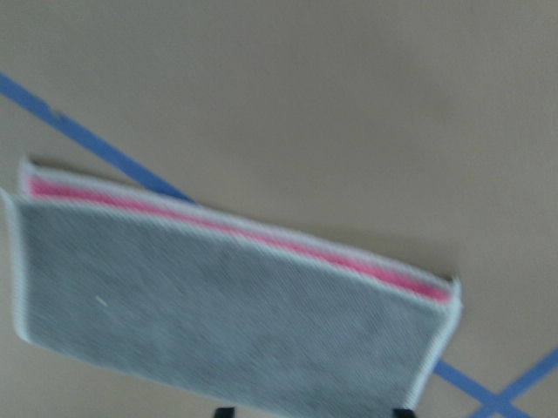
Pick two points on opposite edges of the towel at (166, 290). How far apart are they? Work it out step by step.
Physical size ~ 25.5 cm
Edges: (11, 248), (435, 364)
Apparent size = sqrt((435 - 11)**2 + (364 - 248)**2) = 440 px
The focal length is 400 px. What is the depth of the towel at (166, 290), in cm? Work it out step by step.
Depth = focal length * physical size / apparent size = 400 * 25.5 / 440 = 23.2 cm
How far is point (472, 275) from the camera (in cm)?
20.7
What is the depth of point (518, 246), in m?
0.198
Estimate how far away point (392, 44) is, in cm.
17.1
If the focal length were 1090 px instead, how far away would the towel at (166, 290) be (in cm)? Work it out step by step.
Depth = focal length * physical size / apparent size = 1090 * 25.5 / 440 = 63.2 cm
